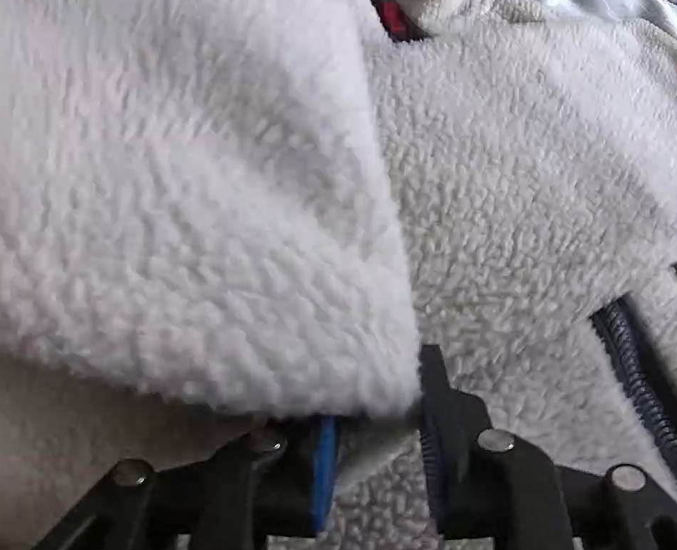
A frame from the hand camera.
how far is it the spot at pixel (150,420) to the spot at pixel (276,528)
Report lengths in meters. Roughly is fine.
Around 0.06 meters, point to point.

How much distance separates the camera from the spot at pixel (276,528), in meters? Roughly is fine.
It's 0.06 meters away.

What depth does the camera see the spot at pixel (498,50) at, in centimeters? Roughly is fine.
The depth is 20 centimeters.

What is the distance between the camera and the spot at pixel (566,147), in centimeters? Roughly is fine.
The depth is 17 centimeters.

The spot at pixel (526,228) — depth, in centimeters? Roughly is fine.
About 15 centimeters from the camera.

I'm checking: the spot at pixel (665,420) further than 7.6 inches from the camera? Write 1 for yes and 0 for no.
0

